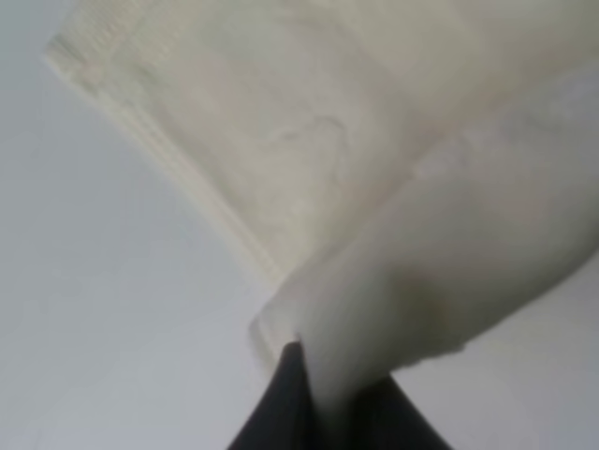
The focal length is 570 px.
the surface at (185, 147) → the surface at (285, 145) length = 3.5 cm
distance from the surface at (127, 107) to the surface at (363, 148) = 8.4 cm
estimated depth of the surface at (431, 98) = 17.5 cm
